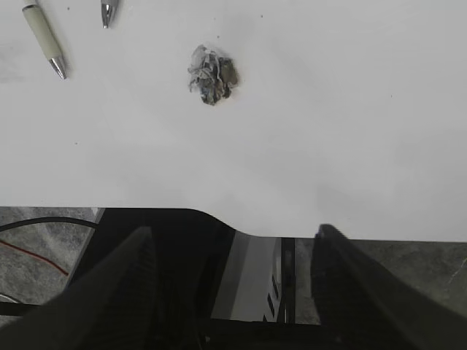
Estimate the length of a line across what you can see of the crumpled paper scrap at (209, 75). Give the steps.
Actual span: about 3.4 cm
Endpoints: (199, 92), (224, 54)
Span in pixels = sqrt((224 - 199)^2 + (92 - 54)^2) = 45 px
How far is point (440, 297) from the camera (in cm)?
106.9
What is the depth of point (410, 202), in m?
0.27
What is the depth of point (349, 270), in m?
0.09
